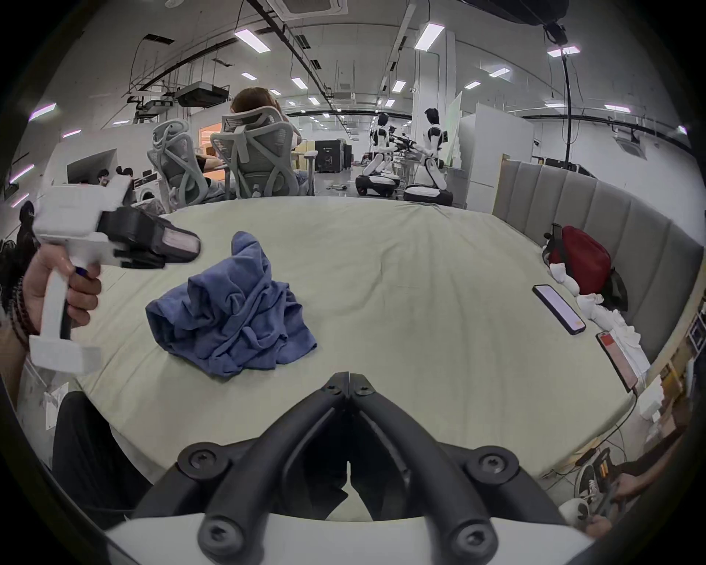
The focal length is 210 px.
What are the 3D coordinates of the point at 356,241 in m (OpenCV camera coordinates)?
(0.008, -0.104, 0.525)

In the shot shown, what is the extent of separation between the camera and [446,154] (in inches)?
107.76

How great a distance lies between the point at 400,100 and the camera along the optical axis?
5472 millimetres

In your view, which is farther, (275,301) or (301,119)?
(301,119)

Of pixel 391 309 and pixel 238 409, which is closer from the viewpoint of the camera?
pixel 238 409

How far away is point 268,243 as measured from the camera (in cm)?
50.5

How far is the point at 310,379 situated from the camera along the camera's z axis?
0.21 metres

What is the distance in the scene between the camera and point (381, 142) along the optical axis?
9.735ft

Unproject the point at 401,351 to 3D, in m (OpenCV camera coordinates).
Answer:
(0.060, 0.086, 0.249)

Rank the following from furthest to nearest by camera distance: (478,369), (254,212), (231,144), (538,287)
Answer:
(231,144), (254,212), (538,287), (478,369)

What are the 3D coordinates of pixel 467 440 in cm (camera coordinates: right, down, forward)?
(11.3, 15.6, 14.8)

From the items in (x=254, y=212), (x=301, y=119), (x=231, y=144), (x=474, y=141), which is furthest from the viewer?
(x=301, y=119)

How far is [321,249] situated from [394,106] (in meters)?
8.28

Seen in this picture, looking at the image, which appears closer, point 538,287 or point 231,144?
point 538,287

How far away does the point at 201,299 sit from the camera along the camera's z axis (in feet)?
0.65

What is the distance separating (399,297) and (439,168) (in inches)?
118.14

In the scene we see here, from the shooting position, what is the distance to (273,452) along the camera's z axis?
0.05 meters

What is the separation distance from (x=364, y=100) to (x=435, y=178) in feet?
19.86

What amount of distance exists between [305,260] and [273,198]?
2.565ft

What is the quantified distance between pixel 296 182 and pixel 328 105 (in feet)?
24.61

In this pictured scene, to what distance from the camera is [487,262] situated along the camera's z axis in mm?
472

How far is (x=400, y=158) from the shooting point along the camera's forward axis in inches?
128.85

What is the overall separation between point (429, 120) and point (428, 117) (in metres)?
0.06
